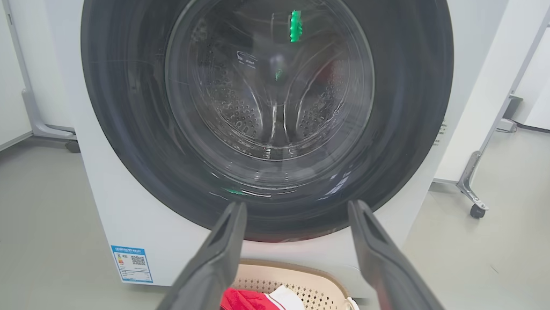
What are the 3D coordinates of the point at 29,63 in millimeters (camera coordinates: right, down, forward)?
(-821, -306, 916)

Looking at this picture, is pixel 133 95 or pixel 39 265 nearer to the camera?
pixel 133 95

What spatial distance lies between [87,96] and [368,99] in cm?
38.7

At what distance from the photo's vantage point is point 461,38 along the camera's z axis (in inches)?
13.85

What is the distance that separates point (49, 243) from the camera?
1.895 ft

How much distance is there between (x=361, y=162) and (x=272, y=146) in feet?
0.514

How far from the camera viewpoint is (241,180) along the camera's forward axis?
45.2 centimetres

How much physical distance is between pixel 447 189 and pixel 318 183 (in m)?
0.969

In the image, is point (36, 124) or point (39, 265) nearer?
point (39, 265)

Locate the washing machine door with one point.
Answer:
(265,109)

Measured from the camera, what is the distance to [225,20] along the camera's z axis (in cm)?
38.4

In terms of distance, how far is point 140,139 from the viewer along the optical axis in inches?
15.63

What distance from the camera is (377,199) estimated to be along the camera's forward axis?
0.387 meters

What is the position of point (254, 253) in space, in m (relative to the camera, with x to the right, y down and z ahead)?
(-0.041, 0.198, 0.516)

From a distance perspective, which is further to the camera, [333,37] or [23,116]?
[23,116]

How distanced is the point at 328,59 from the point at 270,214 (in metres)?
0.259

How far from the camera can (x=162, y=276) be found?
53.5 cm

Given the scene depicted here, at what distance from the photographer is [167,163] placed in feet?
1.374
